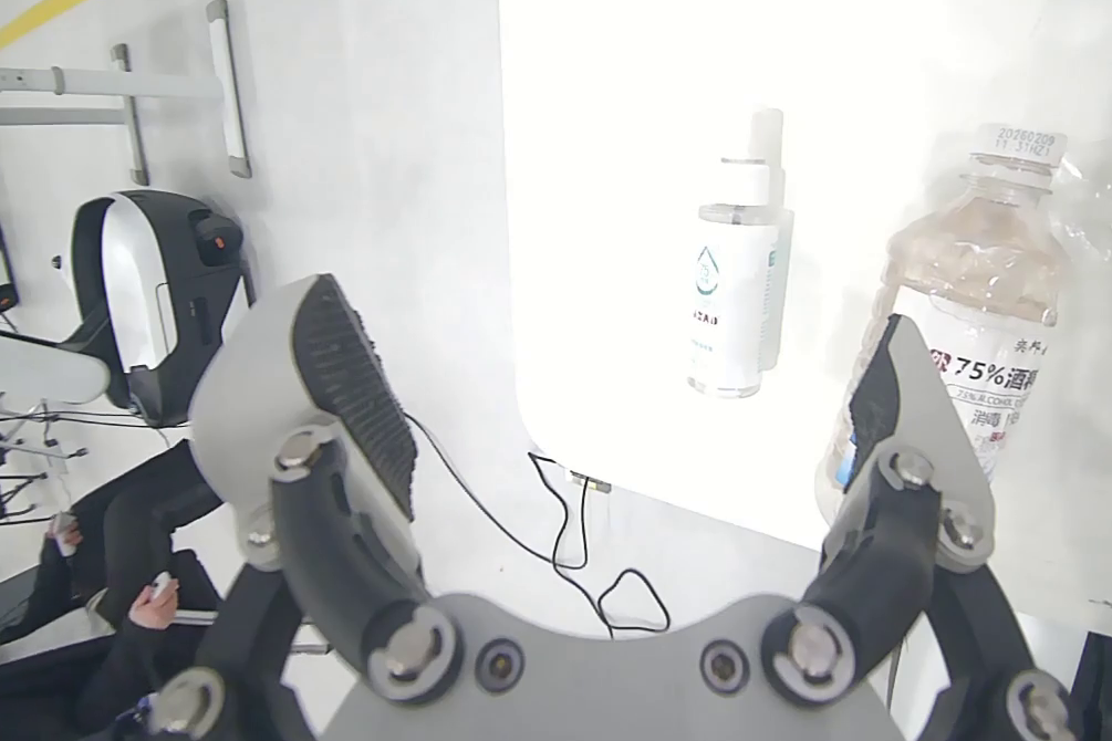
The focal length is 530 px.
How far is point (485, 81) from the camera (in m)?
1.087
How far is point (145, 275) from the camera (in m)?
1.402
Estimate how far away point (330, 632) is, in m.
0.066
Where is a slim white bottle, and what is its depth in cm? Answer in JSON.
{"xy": [738, 229], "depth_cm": 24.4}
